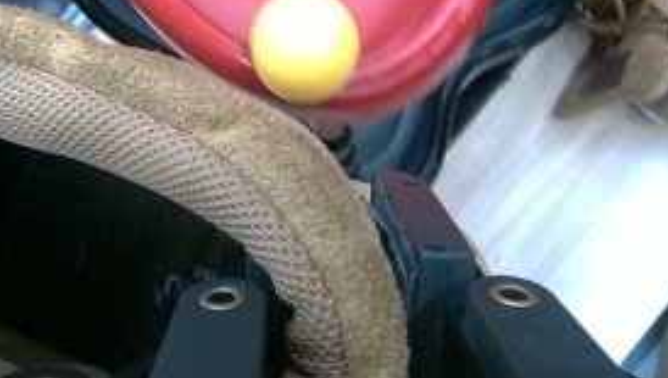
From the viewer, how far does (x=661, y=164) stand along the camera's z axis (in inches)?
18.39

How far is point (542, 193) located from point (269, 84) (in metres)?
0.379

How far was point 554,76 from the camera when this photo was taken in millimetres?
496

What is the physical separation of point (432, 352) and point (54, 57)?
7.4 centimetres

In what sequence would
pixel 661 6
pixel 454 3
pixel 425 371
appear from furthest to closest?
pixel 661 6 > pixel 454 3 > pixel 425 371

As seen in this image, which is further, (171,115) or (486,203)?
(486,203)

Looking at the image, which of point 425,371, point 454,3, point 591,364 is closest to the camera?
point 591,364

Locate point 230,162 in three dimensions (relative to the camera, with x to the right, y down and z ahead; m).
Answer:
(-0.015, -0.004, 0.078)

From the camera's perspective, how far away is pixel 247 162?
0.078 m

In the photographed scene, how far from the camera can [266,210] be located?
78mm

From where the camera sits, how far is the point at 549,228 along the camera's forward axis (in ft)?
1.534

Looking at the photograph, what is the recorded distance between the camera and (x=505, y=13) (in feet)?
1.323

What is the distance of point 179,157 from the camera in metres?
0.077

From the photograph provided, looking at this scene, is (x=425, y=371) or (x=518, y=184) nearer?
(x=425, y=371)

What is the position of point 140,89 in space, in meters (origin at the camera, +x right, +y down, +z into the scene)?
(-0.029, -0.015, 0.077)

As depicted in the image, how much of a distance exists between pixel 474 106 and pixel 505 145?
0.045 meters

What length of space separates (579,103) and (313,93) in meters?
0.367

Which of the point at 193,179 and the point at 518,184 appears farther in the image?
the point at 518,184

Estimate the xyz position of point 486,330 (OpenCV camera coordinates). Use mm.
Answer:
(21, 19, 72)

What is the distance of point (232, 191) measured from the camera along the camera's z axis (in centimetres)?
7.8

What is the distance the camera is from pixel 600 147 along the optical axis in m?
0.477

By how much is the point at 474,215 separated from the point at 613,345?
0.153 meters

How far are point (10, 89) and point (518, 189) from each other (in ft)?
1.492
